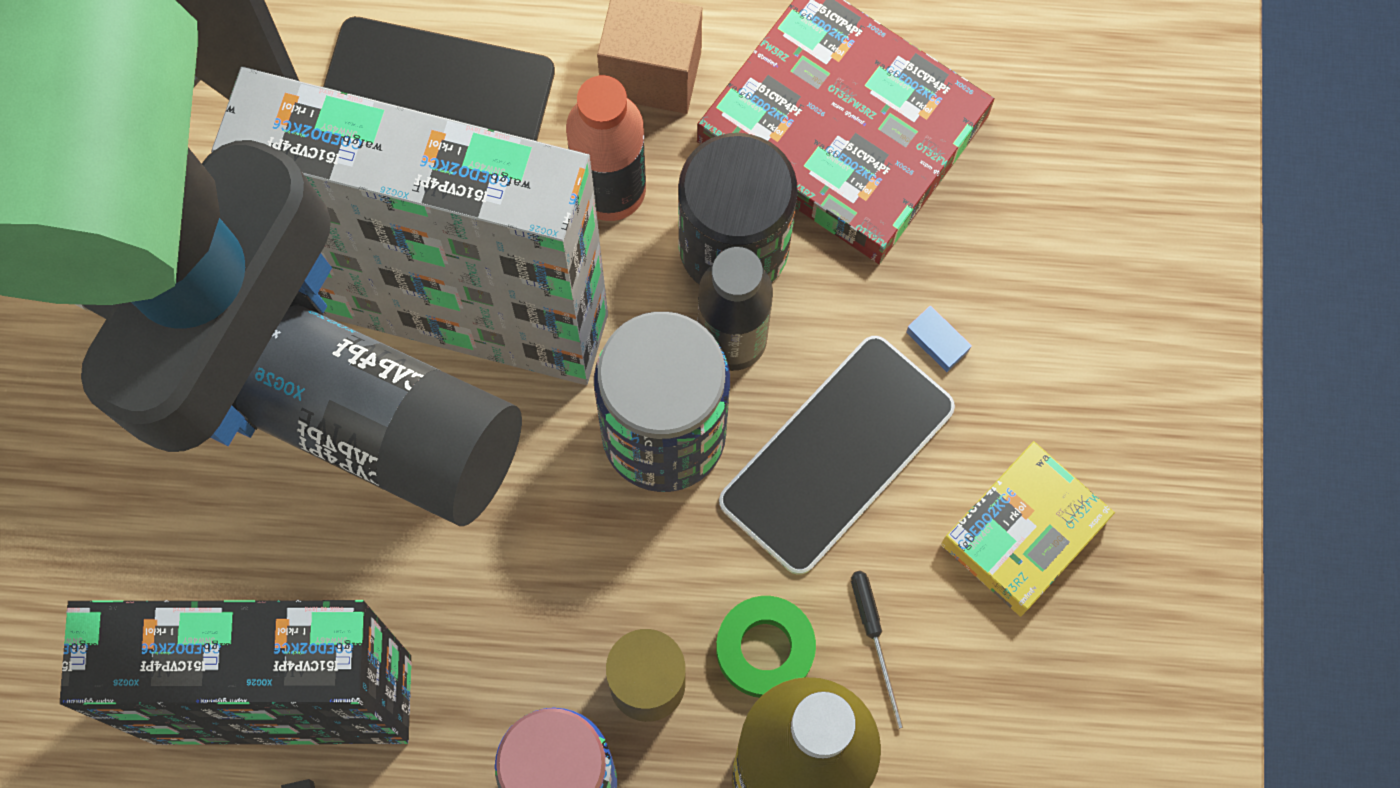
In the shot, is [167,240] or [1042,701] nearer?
[167,240]

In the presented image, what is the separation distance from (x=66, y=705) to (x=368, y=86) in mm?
493

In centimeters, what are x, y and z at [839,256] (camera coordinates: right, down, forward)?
(9.3, -9.2, 137.7)

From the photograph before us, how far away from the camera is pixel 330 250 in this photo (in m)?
1.21

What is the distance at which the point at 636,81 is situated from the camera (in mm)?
1368

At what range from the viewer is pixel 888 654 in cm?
130.5

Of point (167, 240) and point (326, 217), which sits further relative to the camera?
point (326, 217)

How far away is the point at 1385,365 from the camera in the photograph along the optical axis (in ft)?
6.70

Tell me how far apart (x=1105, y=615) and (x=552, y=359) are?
0.39 m

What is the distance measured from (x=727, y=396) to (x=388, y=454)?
1.132ft

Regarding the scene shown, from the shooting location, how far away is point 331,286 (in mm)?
1286

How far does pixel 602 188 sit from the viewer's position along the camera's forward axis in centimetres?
132.5

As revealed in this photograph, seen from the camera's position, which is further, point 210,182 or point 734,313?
point 734,313

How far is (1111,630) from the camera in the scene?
1.31 metres

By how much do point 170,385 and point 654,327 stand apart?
1.379 feet

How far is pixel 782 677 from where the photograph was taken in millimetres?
1282

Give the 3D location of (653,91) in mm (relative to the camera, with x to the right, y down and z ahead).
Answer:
(-31, -202, 1378)

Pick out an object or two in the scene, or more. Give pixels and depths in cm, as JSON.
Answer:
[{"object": "box", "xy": [1027, 528], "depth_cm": 129.9}, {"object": "bottle", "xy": [379, 415], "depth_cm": 91.3}]
